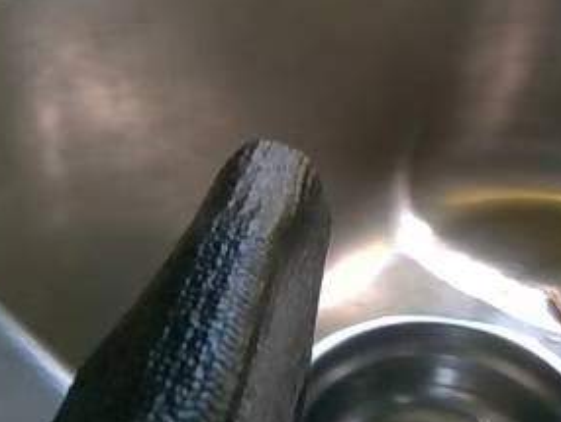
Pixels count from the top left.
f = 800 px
What depth does the camera see point (416, 161) at (inches)? No need to be exact. Leave out the unit.
20
What is the depth value of point (305, 79) (inches)? No need to be exact. Leave out the unit.
16
What's the depth to point (354, 44) (inches)? No need to be exact. Leave out the unit.
17
the depth at point (175, 79) (inches)? No need to be exact. Leave out the unit.
14
Depth estimate for point (389, 216), please. Report lengths in inches. No need to be exact. Leave out the unit.
19
depth from camera for point (234, 275)
Report lengths in inches. No need to be exact. Leave out the unit.
3
Distance from camera to point (14, 401): does it exceed 2.4 inches?
yes
